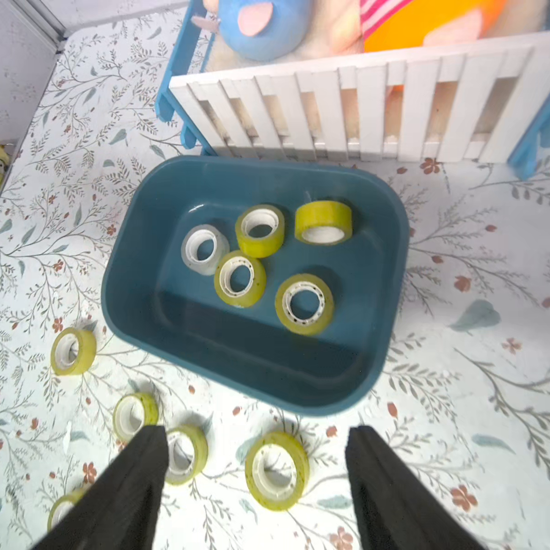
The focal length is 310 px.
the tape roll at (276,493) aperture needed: 0.050 meters
